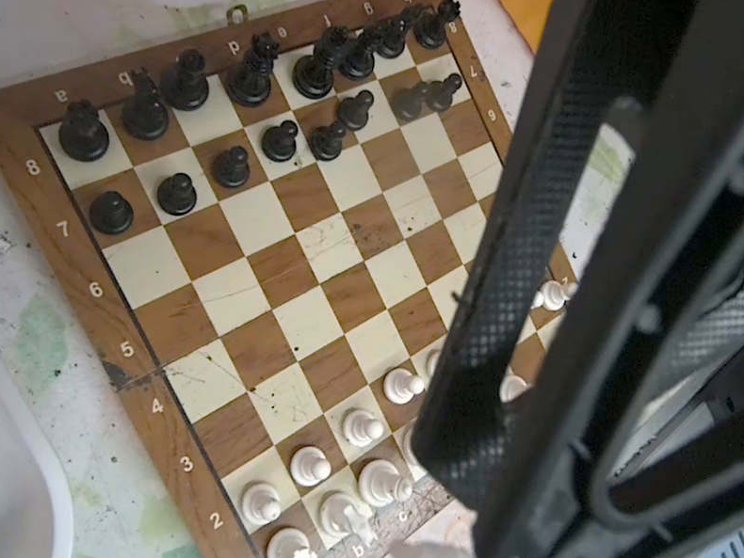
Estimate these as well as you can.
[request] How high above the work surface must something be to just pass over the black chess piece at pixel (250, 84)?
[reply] 4.8 cm.
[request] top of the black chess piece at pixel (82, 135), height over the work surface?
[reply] 2.8 cm.
